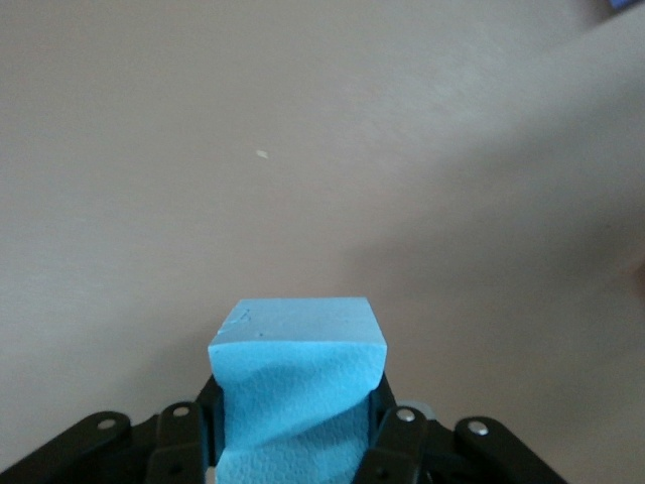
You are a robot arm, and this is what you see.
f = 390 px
1. i need the depth for pixel (14, 307)
Roughly is fine. Spell it out.
Thirty centimetres.
2. i need the depth for pixel (337, 362)
Roughly is fine. Spell it out.
Fourteen centimetres.
3. i need the depth for pixel (523, 155)
Roughly is fine. Spell it out.
Thirty-three centimetres.
4. i need the depth for pixel (229, 255)
Roughly is fine. Spell it out.
Thirty-one centimetres.
5. i need the depth for pixel (629, 369)
Roughly is fine. Spell it out.
Thirty-five centimetres.
6. i need the depth for pixel (181, 459)
Roughly is fine. Spell it out.
Nine centimetres.
7. Compute the norm of the vector from pixel (181, 459) to pixel (337, 362). Roughly is fine. Spell it out.
Six centimetres.
8. From the camera, how far is pixel (261, 310)? Roughly is fine. Spell it out.
Sixteen centimetres.
